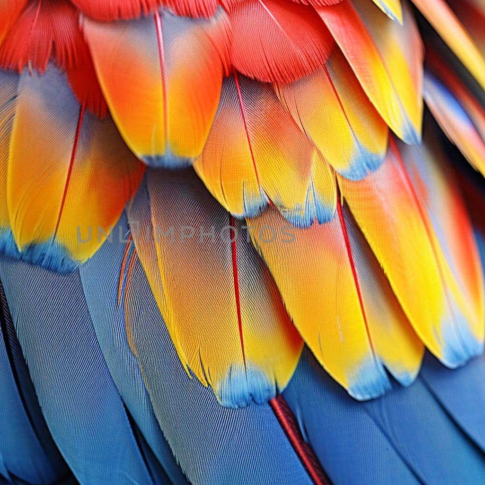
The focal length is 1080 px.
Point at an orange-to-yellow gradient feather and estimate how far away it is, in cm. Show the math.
Pixel: (212, 288)
Opposite edges: (151, 171), (269, 395)
Size in the image = √((269 - 151)² + (395 - 171)²) = 253 px
Actual size ≈ 6.4 cm
Depth = focal length · actual size / size in the image = 1080 · 6.4 / 253 = 27.3 cm
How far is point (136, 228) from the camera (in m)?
0.273
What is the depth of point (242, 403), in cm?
27.4
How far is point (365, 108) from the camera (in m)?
0.285
